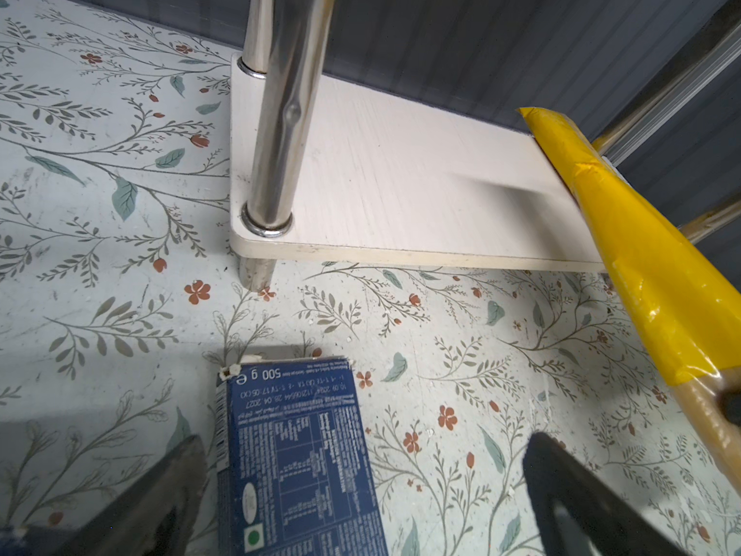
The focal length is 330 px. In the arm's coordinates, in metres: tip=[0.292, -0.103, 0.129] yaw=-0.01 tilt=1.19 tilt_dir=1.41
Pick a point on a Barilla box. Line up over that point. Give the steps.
Barilla box: at (298, 498)
Where the gripper would land: (302, 490)
Offset right in the image: about -0.002 m
Offset up in the image: about -0.002 m
Image right, in the arm's axes = (cos(yaw), sin(yaw)) = (cos(-0.01), sin(-0.01)) = (1.000, -0.010)
Image up, in the arm's axes = (-sin(yaw), cos(yaw)) = (0.010, 1.000)
Move = offset right * image right + offset up * image up = -0.002 * (1.000, -0.010) + (-0.002) * (0.010, 1.000) = (-0.002, -0.002) m
Target = tip + move = (0.292, -0.103) + (-0.002, -0.002) = (0.290, -0.105) m
Distance to move = sqrt((-0.002)^2 + (-0.002)^2) = 0.003 m
Already lined up (within 0.02 m)? 0.003 < 0.02, so yes
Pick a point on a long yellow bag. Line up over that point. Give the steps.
Long yellow bag: at (718, 351)
Where the gripper would land: (302, 490)
Offset right in the image: about 0.218 m
Offset up in the image: about 0.063 m
Image right, in the arm's axes = (cos(yaw), sin(yaw)) = (cos(-0.01), sin(-0.01)) = (1.000, -0.010)
Image up, in the arm's axes = (-sin(yaw), cos(yaw)) = (0.010, 1.000)
Move = offset right * image right + offset up * image up = 0.218 * (1.000, -0.010) + 0.063 * (0.010, 1.000) = (0.219, 0.061) m
Target = tip + move = (0.292, -0.103) + (0.219, 0.061) = (0.511, -0.042) m
Distance to move = sqrt(0.219^2 + 0.061^2) = 0.227 m
Already lined up (within 0.02 m)? 0.227 >= 0.02, so no
